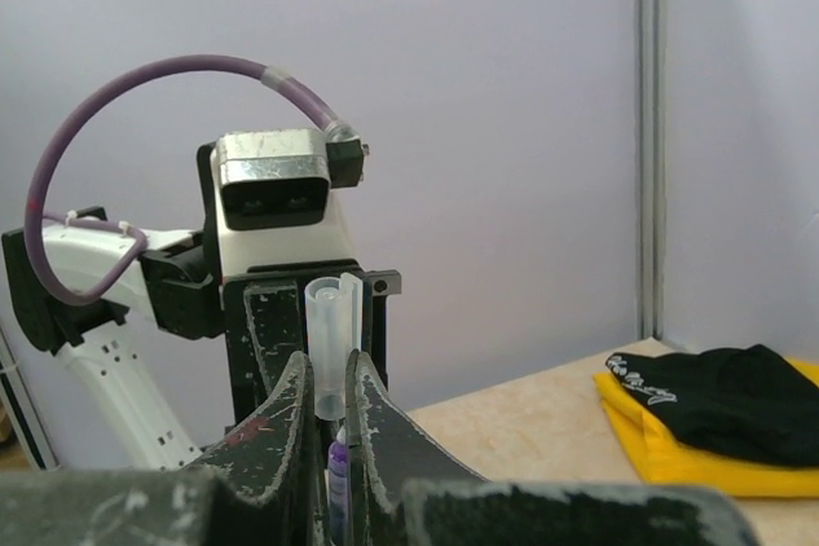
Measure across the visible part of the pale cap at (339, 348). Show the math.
True size ≈ 1.3 cm
Endpoints: (309, 348), (360, 348)
Apparent size = 360 − 309 = 51 px
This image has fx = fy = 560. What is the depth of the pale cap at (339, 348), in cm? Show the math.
Depth = focal length × true size / apparent size = 560 × 1.3 / 51 = 14.3 cm
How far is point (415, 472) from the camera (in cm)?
7.5
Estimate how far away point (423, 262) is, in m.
0.877
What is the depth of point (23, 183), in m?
0.714
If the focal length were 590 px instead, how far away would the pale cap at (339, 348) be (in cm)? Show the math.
Depth = focal length × true size / apparent size = 590 × 1.3 / 51 = 15.0 cm
